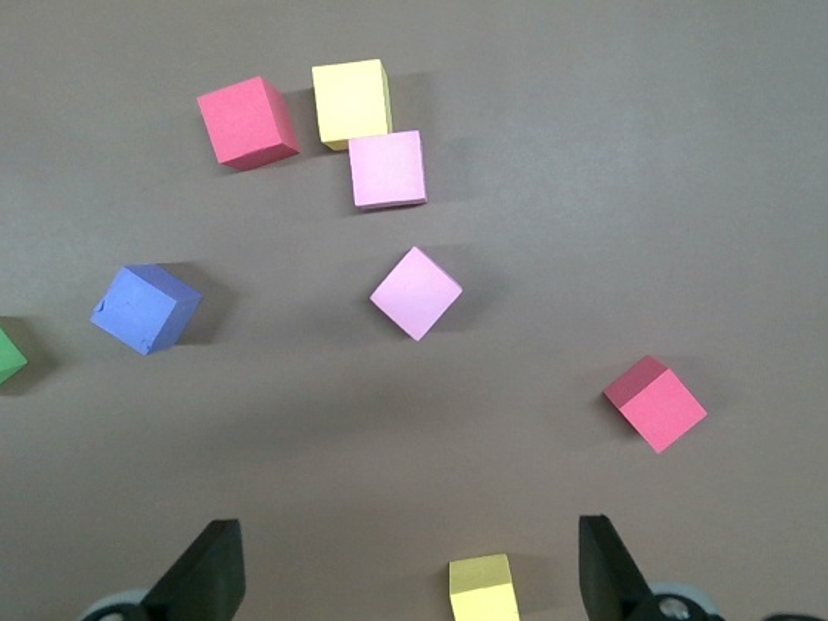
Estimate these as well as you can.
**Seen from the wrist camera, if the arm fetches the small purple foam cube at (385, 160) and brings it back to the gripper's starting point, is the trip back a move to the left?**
No

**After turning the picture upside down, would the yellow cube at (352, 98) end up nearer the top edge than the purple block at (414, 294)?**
No

